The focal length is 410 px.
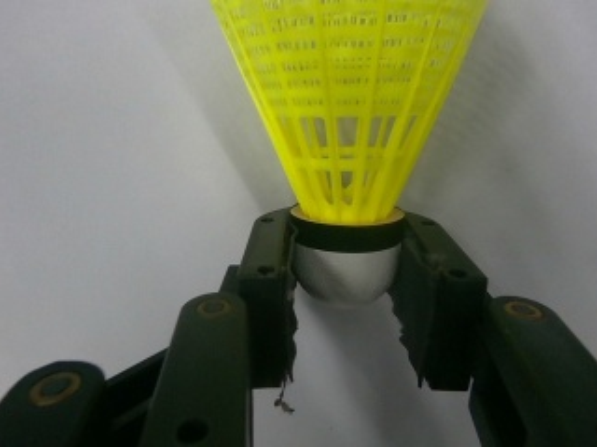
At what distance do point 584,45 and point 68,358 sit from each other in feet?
0.602

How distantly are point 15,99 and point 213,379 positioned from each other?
0.122 metres

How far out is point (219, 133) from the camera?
4.82 inches

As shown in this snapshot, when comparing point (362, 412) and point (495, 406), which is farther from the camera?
point (362, 412)

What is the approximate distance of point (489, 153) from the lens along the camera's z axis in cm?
11.8

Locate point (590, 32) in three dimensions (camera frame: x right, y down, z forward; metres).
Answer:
(0.083, -0.054, 0.113)

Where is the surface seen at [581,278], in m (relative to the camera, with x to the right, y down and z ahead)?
(0.084, 0.016, 0.119)

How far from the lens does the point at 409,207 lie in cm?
12.1

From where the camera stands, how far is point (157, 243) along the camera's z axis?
0.126 meters

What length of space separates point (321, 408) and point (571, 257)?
89 mm

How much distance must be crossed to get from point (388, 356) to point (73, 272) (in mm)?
103

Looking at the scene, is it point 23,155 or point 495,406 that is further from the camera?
point 23,155

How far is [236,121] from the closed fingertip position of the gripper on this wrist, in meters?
0.048

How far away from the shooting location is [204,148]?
0.123 m

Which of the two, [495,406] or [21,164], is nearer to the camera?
[495,406]

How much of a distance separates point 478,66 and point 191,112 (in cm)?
8.5

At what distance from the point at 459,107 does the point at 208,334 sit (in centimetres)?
9.7

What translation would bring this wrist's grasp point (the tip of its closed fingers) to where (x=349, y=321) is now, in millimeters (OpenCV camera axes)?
(6, 24, 12)

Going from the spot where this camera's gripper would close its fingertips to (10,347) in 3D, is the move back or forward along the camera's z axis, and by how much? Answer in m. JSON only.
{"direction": "forward", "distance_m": 0.020}

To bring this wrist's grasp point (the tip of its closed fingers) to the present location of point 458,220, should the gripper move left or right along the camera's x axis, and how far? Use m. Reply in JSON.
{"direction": "right", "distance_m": 0.037}

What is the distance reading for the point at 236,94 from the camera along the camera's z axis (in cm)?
12.1

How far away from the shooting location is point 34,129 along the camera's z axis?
12.6 centimetres

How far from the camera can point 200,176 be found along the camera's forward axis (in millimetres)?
124

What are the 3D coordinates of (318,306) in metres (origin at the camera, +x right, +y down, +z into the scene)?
(0.006, 0.026, 0.125)

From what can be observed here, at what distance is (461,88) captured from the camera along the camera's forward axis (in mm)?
117
